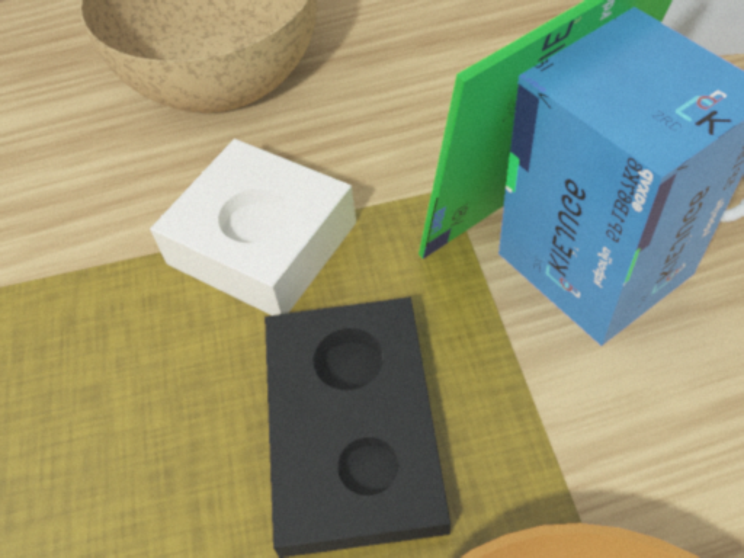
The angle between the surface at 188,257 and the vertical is 0°.
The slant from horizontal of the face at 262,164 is 0°.
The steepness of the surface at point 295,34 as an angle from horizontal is 85°.
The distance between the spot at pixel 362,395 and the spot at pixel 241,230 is 103mm.
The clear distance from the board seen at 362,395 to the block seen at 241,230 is 5mm.
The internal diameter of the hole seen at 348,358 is 29mm.
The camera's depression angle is 55°.
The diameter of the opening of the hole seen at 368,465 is 23mm.
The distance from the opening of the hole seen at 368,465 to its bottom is 8mm.
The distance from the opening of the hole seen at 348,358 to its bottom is 12mm.
